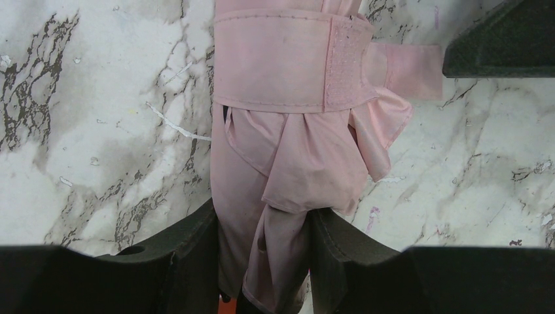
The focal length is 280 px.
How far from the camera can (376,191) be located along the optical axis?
16.6 cm

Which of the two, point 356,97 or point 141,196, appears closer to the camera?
point 356,97

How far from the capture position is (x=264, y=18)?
3.32 inches

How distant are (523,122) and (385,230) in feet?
0.354

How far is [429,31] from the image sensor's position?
0.154 meters

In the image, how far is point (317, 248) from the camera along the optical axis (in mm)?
81

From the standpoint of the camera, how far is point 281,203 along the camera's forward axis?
0.098 metres

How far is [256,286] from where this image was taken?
0.104m

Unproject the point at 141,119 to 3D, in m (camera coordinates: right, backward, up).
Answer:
(-0.069, -0.140, 0.020)

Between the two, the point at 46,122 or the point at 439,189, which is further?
the point at 439,189

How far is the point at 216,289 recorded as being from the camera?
0.104 metres

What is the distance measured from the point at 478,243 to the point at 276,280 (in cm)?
15.5

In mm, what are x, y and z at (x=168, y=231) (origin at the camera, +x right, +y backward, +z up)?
(-36, -90, -23)

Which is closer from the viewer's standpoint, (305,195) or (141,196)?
(305,195)

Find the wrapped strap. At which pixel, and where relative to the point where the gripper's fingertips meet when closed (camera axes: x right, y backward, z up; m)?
(281,62), offset (0.008, 0.061, 0.049)

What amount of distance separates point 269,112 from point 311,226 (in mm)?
43

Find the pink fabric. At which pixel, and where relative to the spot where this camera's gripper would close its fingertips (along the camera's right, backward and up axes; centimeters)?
[288, 150], offset (1.0, 5.5, 2.2)

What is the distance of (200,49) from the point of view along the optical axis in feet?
0.454
